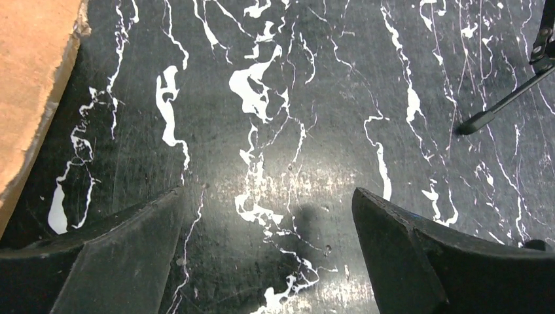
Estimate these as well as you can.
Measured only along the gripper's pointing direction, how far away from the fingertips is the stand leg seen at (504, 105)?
8.9 centimetres
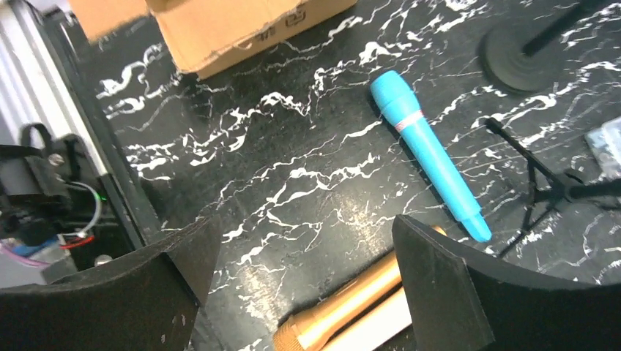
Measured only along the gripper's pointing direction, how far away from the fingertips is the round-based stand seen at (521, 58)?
29.7 centimetres
